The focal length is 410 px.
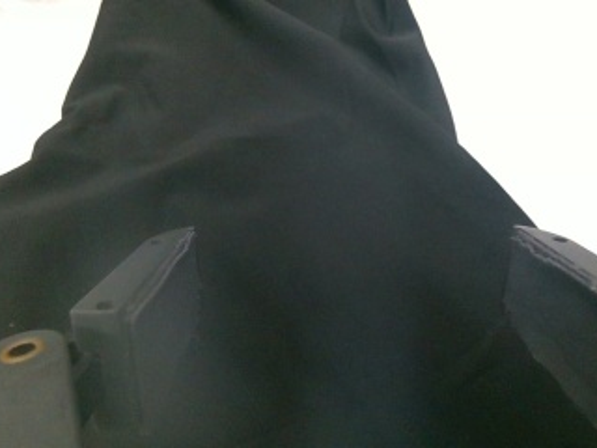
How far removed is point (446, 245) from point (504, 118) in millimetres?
80

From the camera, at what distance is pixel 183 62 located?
0.656 feet

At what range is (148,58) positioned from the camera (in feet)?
0.672

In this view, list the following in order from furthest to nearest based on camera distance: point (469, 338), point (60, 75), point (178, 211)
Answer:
point (60, 75) > point (178, 211) > point (469, 338)

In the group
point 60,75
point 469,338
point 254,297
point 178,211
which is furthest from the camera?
point 60,75

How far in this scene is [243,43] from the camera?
0.652ft

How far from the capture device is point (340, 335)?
0.117 metres

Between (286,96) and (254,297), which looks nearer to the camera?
(254,297)

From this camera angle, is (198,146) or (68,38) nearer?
(198,146)

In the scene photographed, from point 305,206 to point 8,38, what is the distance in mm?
245

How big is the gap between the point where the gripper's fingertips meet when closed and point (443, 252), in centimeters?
3.7

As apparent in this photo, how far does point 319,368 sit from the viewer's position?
113mm

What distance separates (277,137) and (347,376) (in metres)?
0.098

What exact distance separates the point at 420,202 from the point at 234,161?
0.074 metres

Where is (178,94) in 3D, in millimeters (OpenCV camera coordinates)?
(-56, -61, 191)

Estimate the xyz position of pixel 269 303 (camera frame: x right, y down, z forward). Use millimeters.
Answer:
(-9, 25, 129)

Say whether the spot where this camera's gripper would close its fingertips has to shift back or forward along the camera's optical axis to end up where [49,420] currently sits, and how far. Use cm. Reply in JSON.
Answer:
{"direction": "back", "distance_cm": 6.3}

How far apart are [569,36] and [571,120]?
0.059 metres

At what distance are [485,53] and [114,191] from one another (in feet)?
0.603

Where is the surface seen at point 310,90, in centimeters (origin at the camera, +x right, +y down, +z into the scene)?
(0.6, -5.9, 18.0)

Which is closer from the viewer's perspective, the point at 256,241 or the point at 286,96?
the point at 256,241

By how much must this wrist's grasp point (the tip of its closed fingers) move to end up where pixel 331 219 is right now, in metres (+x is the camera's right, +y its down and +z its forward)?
(-0.002, -0.008, 0.032)

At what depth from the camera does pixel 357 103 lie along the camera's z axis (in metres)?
0.172

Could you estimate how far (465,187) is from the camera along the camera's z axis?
14.1cm

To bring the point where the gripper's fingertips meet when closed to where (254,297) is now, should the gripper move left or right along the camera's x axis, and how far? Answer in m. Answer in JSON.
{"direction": "left", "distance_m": 0.027}

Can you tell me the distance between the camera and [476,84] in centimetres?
18.6

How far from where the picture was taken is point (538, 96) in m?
0.177
